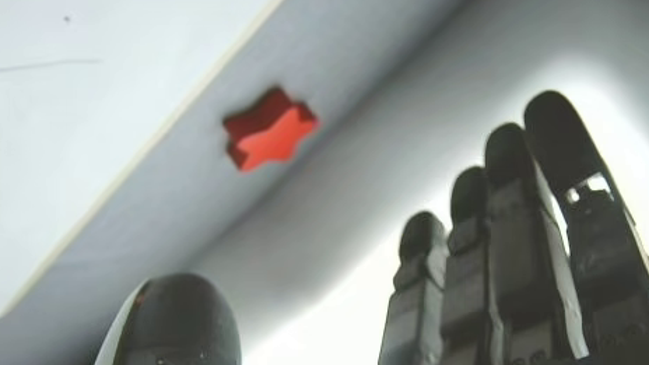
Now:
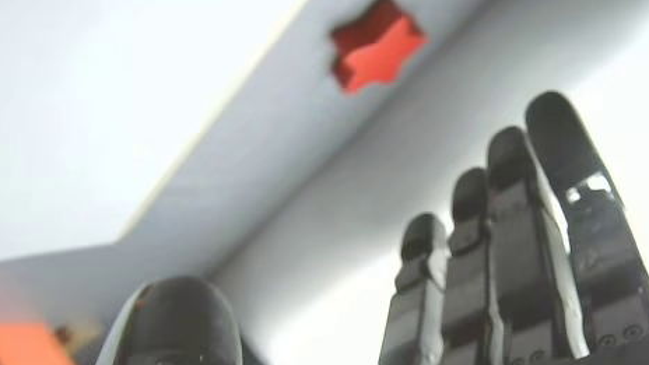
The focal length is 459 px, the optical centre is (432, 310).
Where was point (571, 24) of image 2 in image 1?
[452, 110]
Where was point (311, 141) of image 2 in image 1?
[211, 212]
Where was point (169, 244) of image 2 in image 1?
[59, 316]
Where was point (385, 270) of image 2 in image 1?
[293, 331]
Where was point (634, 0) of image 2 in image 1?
[504, 91]
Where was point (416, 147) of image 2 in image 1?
[318, 214]
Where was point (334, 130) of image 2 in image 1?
[235, 200]
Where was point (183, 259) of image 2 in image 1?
[76, 329]
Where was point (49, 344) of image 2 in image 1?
out of view
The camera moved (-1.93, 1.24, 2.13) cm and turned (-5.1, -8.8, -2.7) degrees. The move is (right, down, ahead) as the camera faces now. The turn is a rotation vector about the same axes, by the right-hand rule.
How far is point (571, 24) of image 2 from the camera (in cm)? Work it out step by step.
Same point in image 1: (452, 110)
Lens distortion: small
Without the rotation = (452, 110) rotated by (5.1, 8.8, 2.7) degrees = (537, 57)
Disparity in x = 537 - 571 = -34 px
Pixels from centre = 537 - 432 = 105 px
Depth = (focal length * move right - pixels from centre * move ahead) / disparity = (459 * (-1.93) - 105 * 2.13) / (-34) = (-885.87 - 223.65) / (-34) = -1109.52 / (-34) = 32.6 cm
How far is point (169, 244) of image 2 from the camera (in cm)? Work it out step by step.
Same point in image 1: (59, 316)
Lens distortion: small
Without the rotation = (59, 316) rotated by (5.1, 8.8, 2.7) degrees = (164, 262)
Disparity in y = 262 - 244 = 18 px
Pixels from centre = 262 - 310 = -48 px
Depth = (focal length * move down - pixels from centre * move ahead) / disparity = (459 * 1.24 - (-48) * 2.13) / 18 = (569.16 - (-102.24)) / 18 = 671.4 / 18 = 37.3 cm
